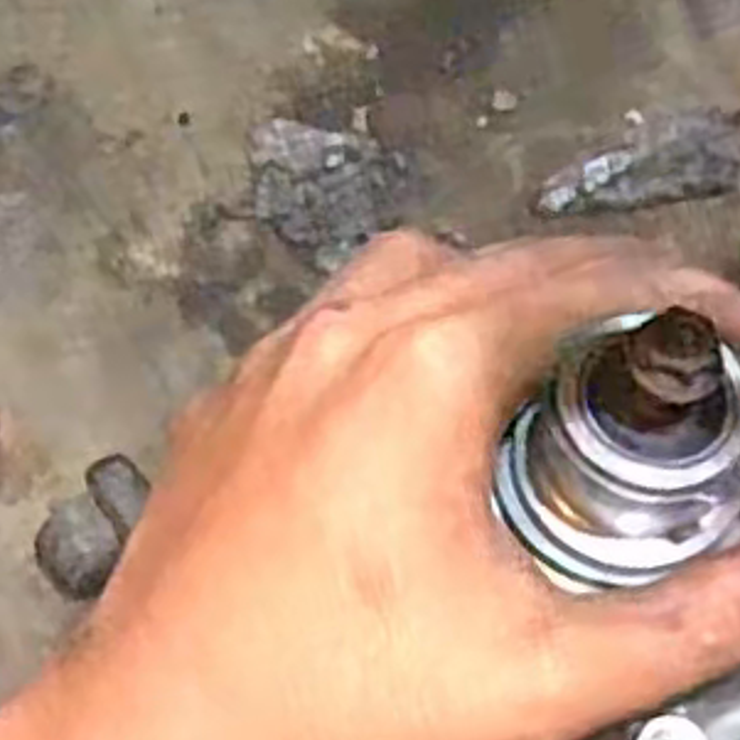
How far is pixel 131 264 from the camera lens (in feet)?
3.339

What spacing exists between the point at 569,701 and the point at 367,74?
92.2 cm

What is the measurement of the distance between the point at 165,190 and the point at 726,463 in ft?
2.817

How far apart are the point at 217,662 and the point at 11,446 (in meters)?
0.702

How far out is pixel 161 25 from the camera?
1151mm

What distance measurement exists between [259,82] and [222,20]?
0.081 m

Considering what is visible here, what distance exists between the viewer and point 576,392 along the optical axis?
0.246 m

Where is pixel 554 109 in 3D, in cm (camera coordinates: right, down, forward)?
(15.0, -21.2, 111.0)

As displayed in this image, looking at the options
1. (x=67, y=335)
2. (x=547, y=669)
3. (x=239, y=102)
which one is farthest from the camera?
(x=239, y=102)

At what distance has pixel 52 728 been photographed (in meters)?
0.245

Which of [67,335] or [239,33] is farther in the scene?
[239,33]

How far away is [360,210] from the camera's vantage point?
103.7 centimetres

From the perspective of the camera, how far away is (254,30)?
1141 millimetres

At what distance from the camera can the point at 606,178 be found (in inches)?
41.23

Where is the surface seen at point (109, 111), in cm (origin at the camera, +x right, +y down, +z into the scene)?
(-21.2, -21.0, 110.4)

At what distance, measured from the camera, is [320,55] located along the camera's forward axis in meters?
1.119

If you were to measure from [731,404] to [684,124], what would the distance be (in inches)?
33.42

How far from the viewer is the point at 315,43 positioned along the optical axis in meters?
1.126

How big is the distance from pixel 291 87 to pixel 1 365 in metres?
0.332

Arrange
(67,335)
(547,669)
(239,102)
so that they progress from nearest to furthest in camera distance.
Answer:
(547,669)
(67,335)
(239,102)

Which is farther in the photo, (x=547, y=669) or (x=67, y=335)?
(x=67, y=335)

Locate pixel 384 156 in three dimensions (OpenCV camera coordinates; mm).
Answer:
(12, -172, 1100)

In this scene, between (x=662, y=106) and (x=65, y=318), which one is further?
(x=662, y=106)
